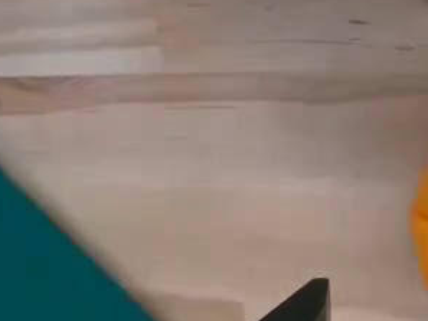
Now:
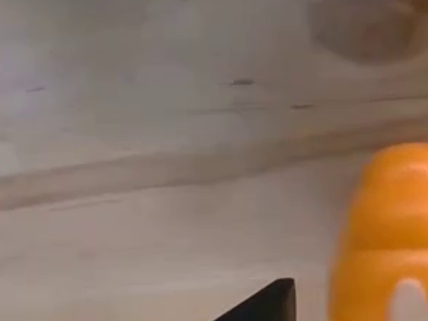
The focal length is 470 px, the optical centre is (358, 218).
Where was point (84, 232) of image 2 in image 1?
[201, 131]
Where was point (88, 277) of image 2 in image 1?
[194, 170]
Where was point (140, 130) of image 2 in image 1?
[268, 50]
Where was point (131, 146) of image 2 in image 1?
[258, 62]
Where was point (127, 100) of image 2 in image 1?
[264, 24]
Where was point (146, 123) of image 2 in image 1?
[274, 45]
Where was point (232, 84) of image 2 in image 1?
[350, 22]
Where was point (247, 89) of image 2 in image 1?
[361, 28]
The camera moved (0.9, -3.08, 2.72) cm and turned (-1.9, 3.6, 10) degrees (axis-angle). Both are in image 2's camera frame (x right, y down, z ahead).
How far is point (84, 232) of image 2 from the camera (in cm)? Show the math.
In image 1: (201, 131)
Lens distortion: small
Corrected for the turn = (201, 131) rotated by (1.9, -3.6, -10) degrees = (152, 145)
Parallax in y = 145 - 232 = -87 px
Pixels from centre = 145 - 218 = -73 px
Depth = (focal length × move down - pixels from centre × move ahead) / parallax = (470 × (-3.08) - (-73) × 2.72) / (-87) = (-1447.6 - (-198.56)) / (-87) = -1249.04 / (-87) = 14.4 cm
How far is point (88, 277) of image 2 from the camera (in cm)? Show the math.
In image 1: (194, 170)
Lens distortion: small
Corrected for the turn = (194, 170) rotated by (1.9, -3.6, -10) degrees = (152, 186)
Parallax in y = 186 - 277 = -91 px
Pixels from centre = 186 - 218 = -32 px
Depth = (focal length × move down - pixels from centre × move ahead) / parallax = (470 × (-3.08) - (-32) × 2.72) / (-91) = (-1447.6 - (-87.04)) / (-91) = -1360.56 / (-91) = 15.0 cm
